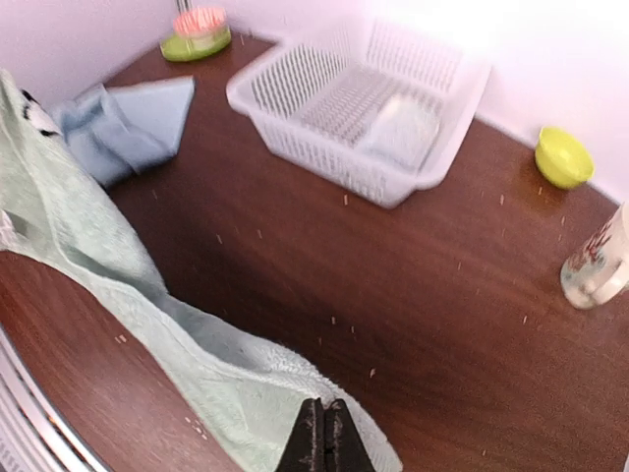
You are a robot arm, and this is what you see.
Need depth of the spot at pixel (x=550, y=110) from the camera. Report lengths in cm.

around 44.6 centimeters

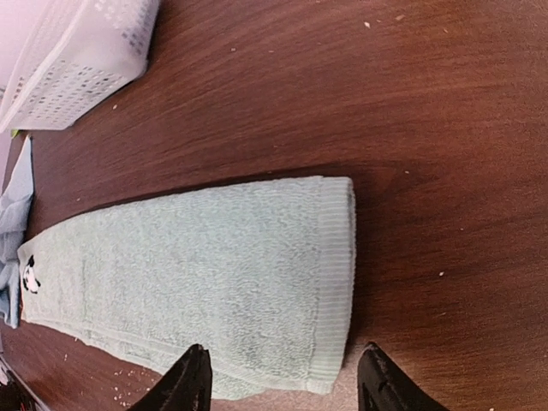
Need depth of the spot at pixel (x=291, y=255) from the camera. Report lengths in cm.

around 14.1 centimeters

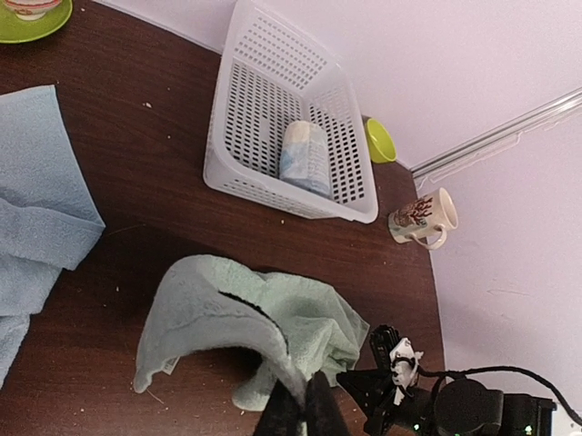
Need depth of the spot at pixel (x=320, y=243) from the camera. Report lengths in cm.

around 48.9 centimeters

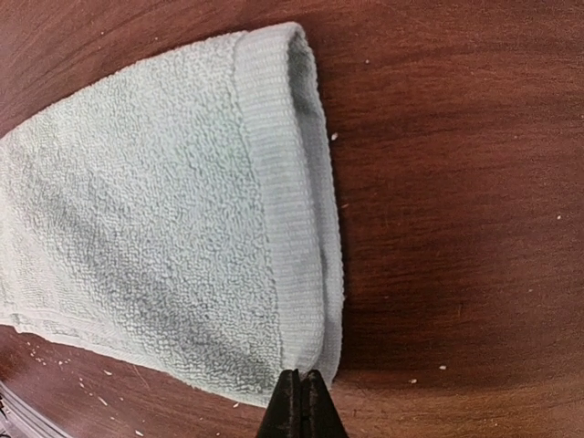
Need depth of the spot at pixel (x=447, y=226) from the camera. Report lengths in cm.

around 8.2 centimeters

